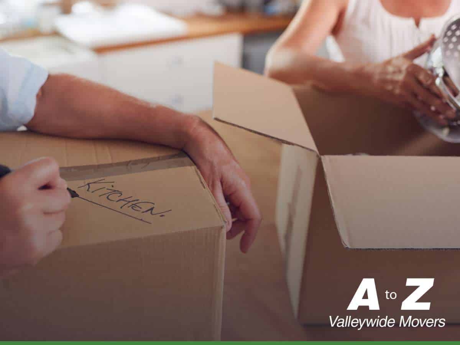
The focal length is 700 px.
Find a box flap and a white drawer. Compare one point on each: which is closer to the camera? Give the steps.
Box flap: at (260, 105), depth ≈ 128.5 cm
White drawer: at (172, 70), depth ≈ 309.2 cm
Compare the depths: 128.5 < 309.2
Closer: box flap
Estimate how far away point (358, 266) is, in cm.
118.7
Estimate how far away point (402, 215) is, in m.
1.04
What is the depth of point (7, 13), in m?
2.93
